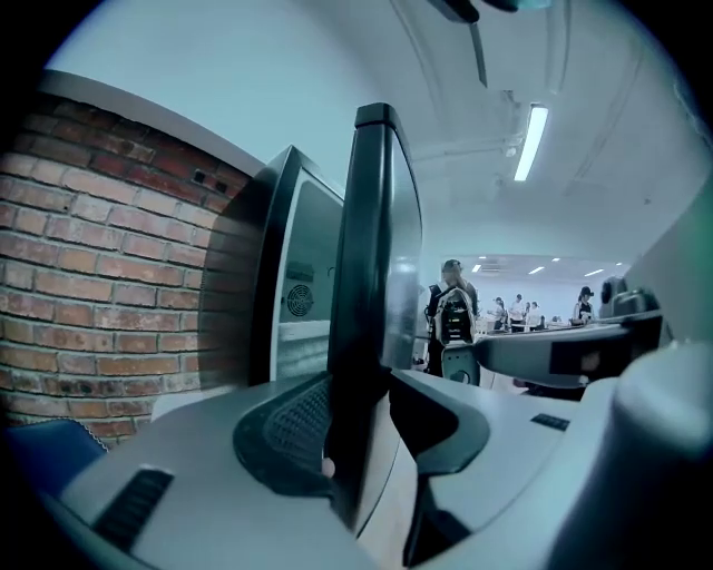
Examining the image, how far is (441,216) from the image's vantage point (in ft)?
9.596

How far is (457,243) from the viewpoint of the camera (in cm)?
277.7

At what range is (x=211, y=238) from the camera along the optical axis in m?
0.326

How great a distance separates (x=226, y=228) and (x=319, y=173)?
193 mm

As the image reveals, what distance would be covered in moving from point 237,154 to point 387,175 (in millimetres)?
511

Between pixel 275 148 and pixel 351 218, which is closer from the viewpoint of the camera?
pixel 351 218

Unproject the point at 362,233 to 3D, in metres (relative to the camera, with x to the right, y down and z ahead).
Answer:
(0.002, -0.032, 0.097)

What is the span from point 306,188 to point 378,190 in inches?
4.96

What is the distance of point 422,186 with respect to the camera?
2457mm

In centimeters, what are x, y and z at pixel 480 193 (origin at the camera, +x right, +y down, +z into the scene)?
(208.5, -161.2, 229.7)

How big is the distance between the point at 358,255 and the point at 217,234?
1.185 ft

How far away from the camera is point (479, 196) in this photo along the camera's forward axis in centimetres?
238.9

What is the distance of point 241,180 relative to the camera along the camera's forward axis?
0.439 metres

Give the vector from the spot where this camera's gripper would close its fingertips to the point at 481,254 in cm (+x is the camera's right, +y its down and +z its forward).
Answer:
(218.4, -63.7, 248.5)

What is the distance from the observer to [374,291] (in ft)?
0.308

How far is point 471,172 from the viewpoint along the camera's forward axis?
1.894 metres

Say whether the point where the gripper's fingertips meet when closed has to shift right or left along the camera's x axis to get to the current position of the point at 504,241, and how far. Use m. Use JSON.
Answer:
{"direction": "right", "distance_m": 2.580}

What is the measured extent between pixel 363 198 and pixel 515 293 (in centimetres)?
484.8

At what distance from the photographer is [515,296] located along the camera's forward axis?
316.2cm

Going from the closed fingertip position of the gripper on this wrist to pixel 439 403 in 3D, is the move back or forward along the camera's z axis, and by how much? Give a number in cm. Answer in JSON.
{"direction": "back", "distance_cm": 5.5}

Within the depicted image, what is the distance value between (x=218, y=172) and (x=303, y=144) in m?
0.310

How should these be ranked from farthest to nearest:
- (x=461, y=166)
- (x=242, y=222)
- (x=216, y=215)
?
(x=461, y=166) > (x=216, y=215) > (x=242, y=222)

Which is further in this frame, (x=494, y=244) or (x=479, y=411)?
(x=494, y=244)

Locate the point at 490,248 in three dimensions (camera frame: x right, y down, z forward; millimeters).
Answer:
(2341, -681, 2514)

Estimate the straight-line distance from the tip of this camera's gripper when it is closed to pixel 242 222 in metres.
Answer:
0.231

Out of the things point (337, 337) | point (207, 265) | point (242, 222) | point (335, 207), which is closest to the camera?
point (337, 337)

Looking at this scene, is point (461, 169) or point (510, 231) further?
point (510, 231)
